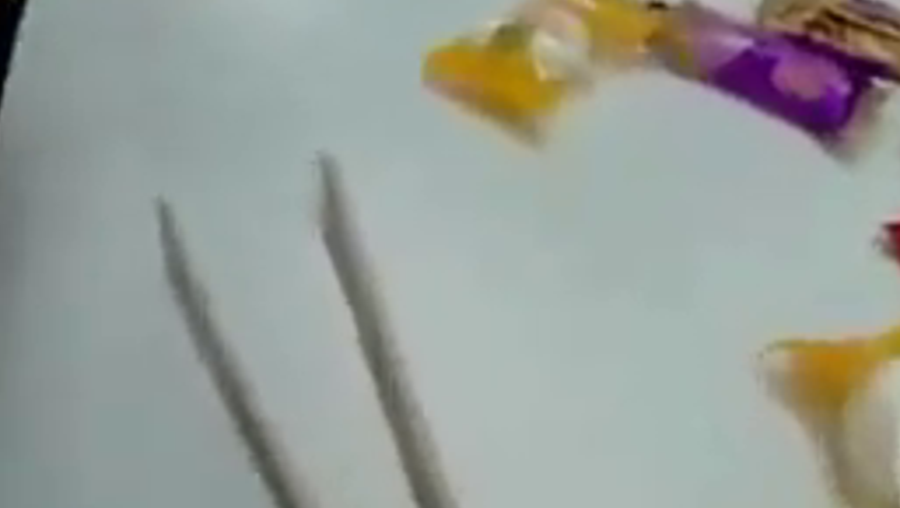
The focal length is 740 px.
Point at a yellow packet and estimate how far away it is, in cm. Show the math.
Position in the image: (579, 26)
Opposite edges: (516, 10), (576, 92)
Apparent size = sqrt((576 - 516)**2 + (92 - 10)**2) = 102 px
True size ~ 3.4 cm
Depth = focal length * true size / apparent size = 740 * 3.4 / 102 = 24.7 cm
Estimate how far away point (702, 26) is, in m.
0.246
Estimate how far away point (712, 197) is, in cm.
20.2
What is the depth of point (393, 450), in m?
0.148
